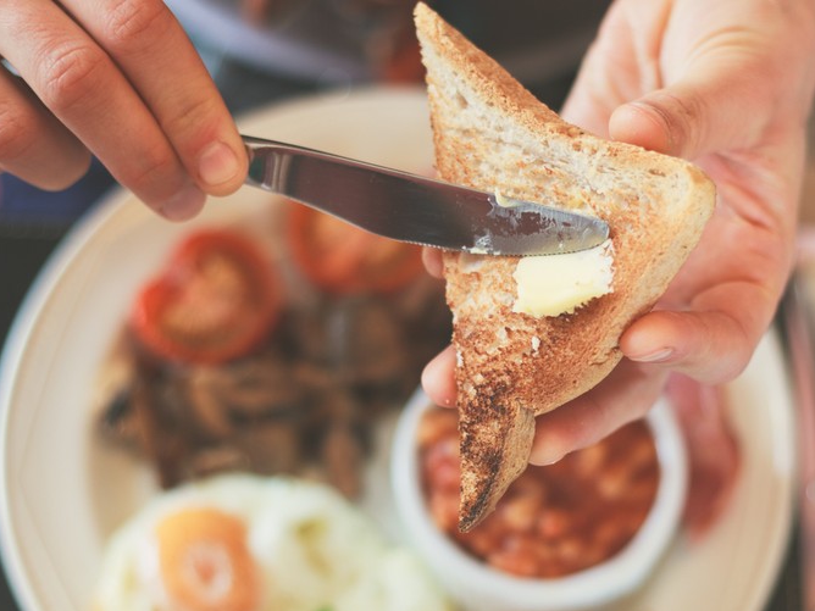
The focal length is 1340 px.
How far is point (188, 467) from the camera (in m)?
0.49
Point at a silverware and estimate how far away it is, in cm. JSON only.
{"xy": [417, 204], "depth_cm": 35.0}
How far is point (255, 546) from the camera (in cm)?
47.2
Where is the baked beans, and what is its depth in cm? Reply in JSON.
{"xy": [548, 503], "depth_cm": 44.8}
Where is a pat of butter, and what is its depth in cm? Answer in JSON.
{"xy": [563, 281], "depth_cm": 34.3}
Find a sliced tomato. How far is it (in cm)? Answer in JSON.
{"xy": [208, 300], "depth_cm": 49.1}
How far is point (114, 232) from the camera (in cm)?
49.4
